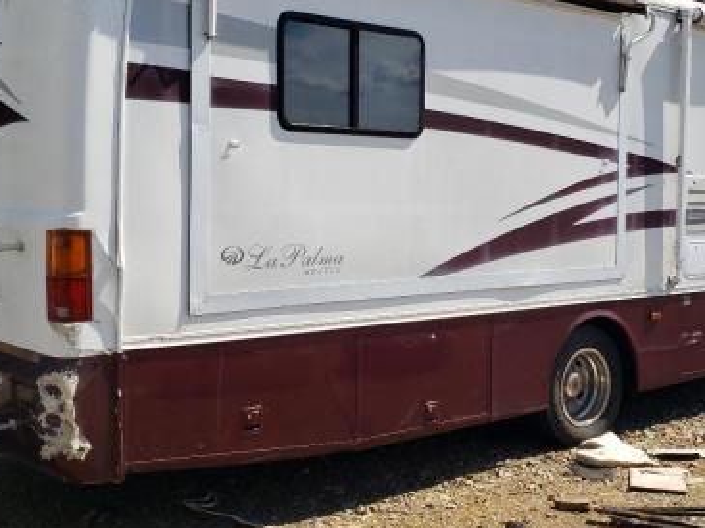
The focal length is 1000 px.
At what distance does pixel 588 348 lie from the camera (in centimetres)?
635

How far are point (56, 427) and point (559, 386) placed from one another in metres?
3.14

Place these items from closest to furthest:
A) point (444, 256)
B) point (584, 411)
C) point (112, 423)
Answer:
point (112, 423) → point (444, 256) → point (584, 411)

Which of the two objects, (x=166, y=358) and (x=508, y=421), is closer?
(x=166, y=358)

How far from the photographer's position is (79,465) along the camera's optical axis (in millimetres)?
4314

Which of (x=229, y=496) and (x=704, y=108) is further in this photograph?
(x=704, y=108)

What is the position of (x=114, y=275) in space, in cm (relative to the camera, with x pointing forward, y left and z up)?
(430, 99, -4)

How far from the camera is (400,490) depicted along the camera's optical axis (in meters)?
5.66

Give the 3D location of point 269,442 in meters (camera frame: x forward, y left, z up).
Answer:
(4.80, 0.38, -0.83)

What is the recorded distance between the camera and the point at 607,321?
21.0 feet

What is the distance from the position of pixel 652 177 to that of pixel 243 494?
10.9 feet

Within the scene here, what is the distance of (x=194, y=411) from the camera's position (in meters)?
4.56

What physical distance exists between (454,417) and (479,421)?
0.20 metres

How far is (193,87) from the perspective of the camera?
446 centimetres

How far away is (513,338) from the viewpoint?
580 cm

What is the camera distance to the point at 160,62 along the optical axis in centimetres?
438

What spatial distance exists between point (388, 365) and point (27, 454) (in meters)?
1.76

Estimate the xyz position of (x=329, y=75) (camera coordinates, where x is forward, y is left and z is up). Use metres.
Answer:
(4.92, 0.11, 0.93)

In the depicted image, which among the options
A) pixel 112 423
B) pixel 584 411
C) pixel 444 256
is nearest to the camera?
pixel 112 423

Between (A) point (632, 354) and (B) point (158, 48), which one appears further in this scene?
(A) point (632, 354)

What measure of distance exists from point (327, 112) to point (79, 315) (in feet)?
5.04

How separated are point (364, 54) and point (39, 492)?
9.56 ft

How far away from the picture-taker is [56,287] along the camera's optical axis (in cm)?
426
